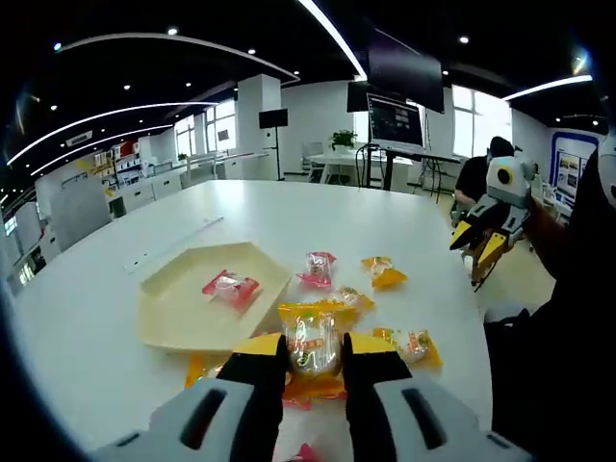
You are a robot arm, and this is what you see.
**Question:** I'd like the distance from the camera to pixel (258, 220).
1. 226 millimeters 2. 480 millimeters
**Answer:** 2

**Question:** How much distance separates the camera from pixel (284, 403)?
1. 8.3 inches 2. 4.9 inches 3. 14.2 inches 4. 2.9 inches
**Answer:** 2

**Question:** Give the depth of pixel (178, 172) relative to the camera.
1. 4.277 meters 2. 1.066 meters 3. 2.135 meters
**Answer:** 3

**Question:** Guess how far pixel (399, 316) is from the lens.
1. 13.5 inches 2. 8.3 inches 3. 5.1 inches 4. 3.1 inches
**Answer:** 2

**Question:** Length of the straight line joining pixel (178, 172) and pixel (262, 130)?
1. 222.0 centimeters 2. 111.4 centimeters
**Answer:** 1

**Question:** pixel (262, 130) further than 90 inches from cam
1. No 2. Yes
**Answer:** 2

